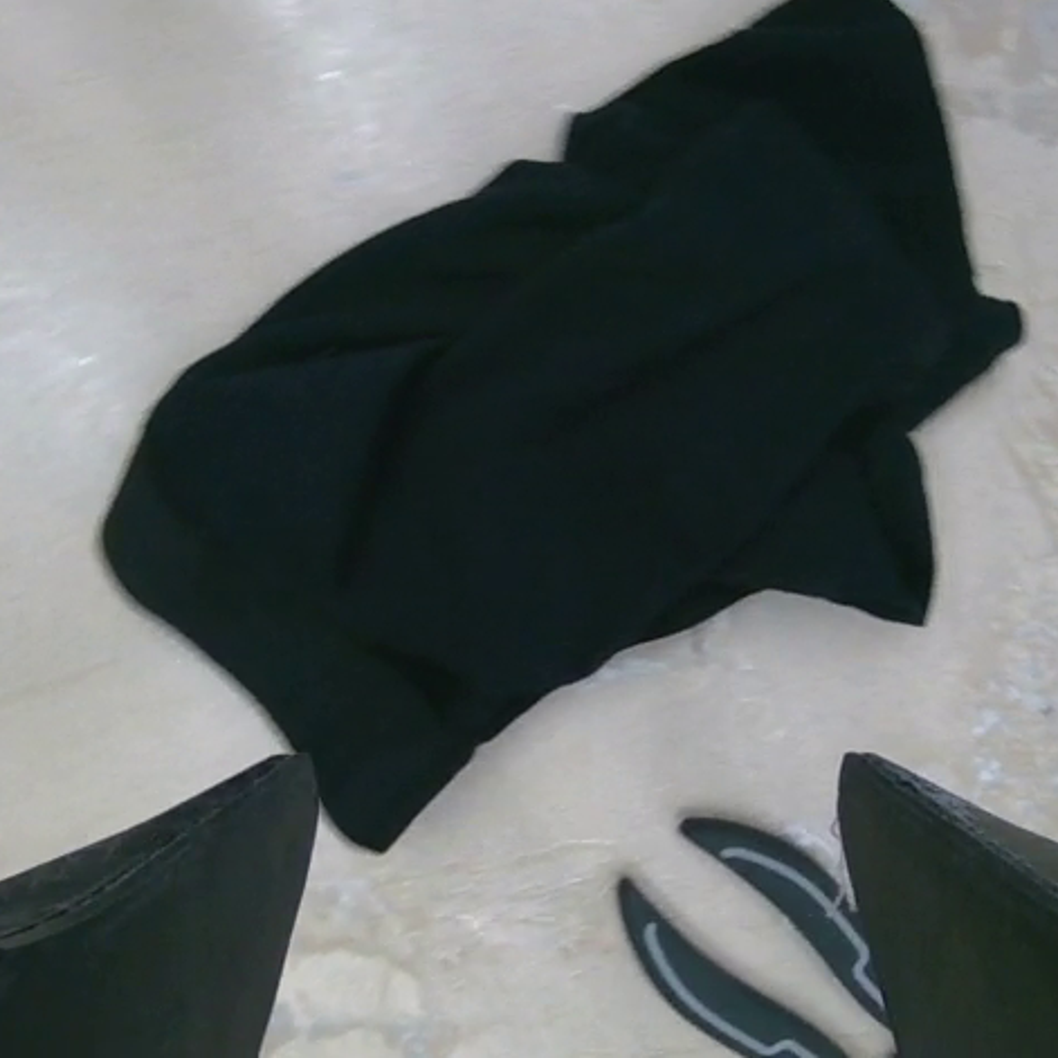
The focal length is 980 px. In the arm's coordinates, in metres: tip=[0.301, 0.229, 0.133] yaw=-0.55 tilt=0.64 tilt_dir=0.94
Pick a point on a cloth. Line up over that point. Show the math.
Cloth: at (542, 434)
Going straight down, the gripper lands at: (553, 644)
Offset right in the image ≈ -0.003 m
Offset up in the image ≈ 0.050 m
Image right, in the arm's axes = (cos(yaw), sin(yaw)) = (cos(-0.55), sin(-0.55)) = (0.853, -0.523)
Image up, in the arm's axes = (-sin(yaw), cos(yaw)) = (0.523, 0.853)
Move = offset right × image right + offset up × image up = -0.003 × (0.853, -0.523) + 0.050 × (0.523, 0.853) = (0.024, 0.044) m
Target = tip + move = (0.301, 0.229) + (0.024, 0.044) = (0.325, 0.273) m
Distance to move = √(0.024² + 0.044²) = 0.050 m
Lined up to begin with (within 0.02 m)? 0.050 ≥ 0.02, so no
